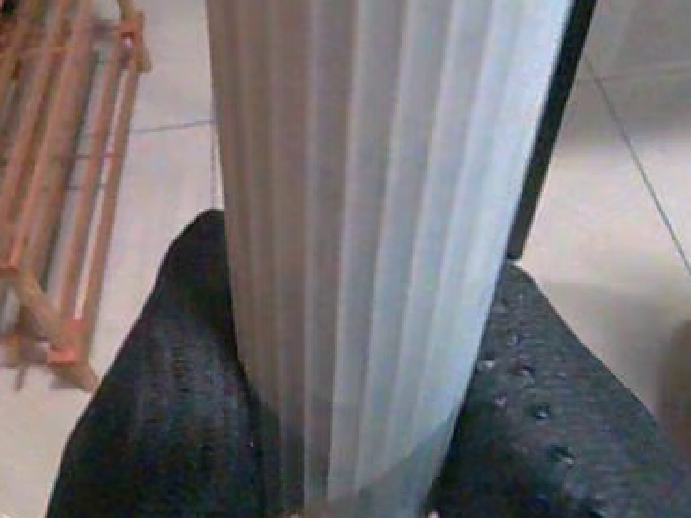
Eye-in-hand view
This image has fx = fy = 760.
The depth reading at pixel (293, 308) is 59 mm.
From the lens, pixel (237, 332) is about 66 mm away.
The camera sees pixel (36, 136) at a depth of 860 mm.
